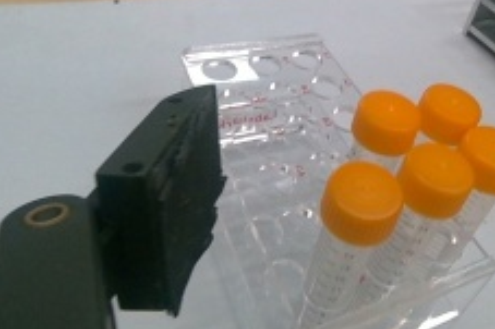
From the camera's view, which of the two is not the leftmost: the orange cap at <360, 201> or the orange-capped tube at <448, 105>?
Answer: the orange-capped tube
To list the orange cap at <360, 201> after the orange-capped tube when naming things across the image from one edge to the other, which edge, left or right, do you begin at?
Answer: right
